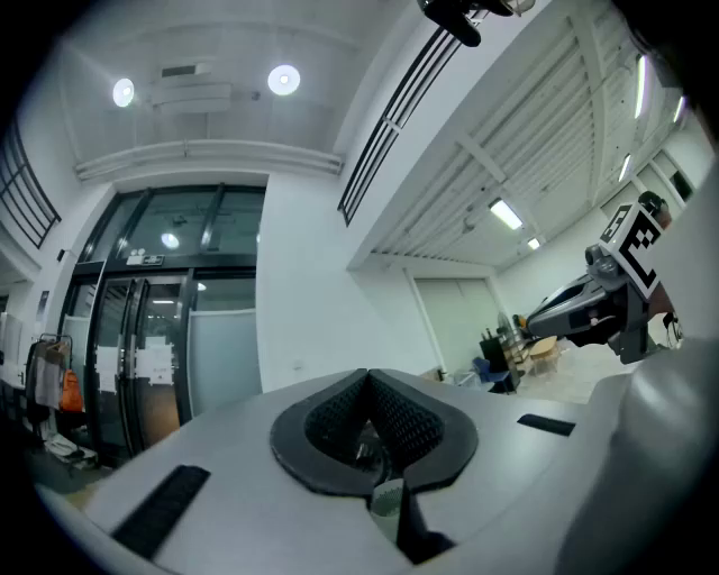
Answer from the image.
Prompt: Distance of the spot at pixel 462,243 from the lens? Tell me briefly.
Response: Close to 3.09 m.

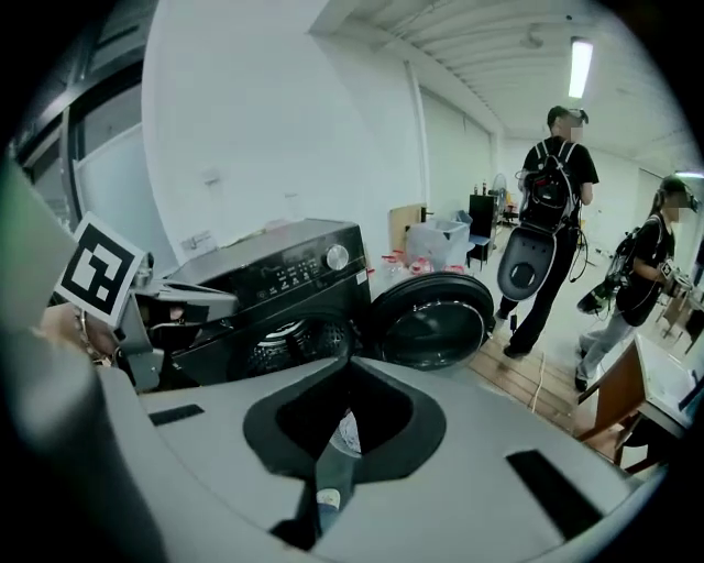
Prompt: Distance of the spot at pixel 485,194 from the lens? Tell me briefly.
Response: Close to 2.13 m.

